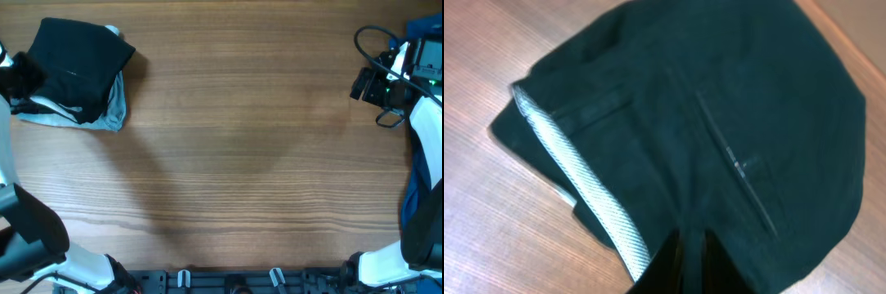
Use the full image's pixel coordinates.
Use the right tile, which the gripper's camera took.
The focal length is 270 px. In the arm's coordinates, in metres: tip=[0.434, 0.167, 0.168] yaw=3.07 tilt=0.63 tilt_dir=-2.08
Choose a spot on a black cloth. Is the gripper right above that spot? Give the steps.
Black cloth: pixel (744, 122)
Going straight down, the gripper lands at: (644, 201)
Gap right in the image: about 0.106 m
Gap up in the image: about 0.082 m
Image right, in the arm's axes = (cos(yaw), sin(yaw)) = (cos(3.07), sin(3.07)) = (-0.997, 0.072)
Image up, in the arm's axes = (-sin(yaw), cos(yaw)) = (-0.072, -0.997)
Move = gap right * image right + gap up * image up = 0.106 * (-0.997, 0.072) + 0.082 * (-0.072, -0.997) = (-0.112, -0.074) m
Target = tip + move = (0.434, 0.167) + (-0.112, -0.074) = (0.322, 0.093) m
Length of the move = sqrt((-0.112)^2 + (-0.074)^2) = 0.134 m
Lined up (within 0.02 m)? 0.134 >= 0.02, so no
